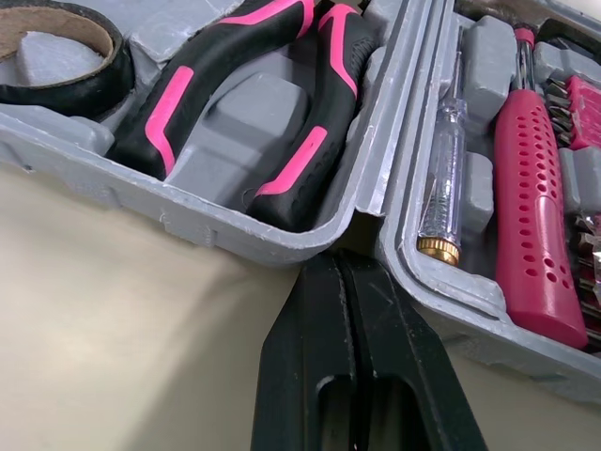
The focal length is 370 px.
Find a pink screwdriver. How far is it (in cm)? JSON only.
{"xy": [534, 196], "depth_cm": 10.7}
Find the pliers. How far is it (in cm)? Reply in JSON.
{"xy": [216, 66], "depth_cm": 10.3}
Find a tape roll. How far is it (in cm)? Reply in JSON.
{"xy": [66, 93], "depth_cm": 8.6}
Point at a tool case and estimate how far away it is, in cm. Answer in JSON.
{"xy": [202, 226], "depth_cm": 8.0}
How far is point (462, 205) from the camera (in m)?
0.104
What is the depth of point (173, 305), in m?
0.085
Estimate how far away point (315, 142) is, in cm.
9.2
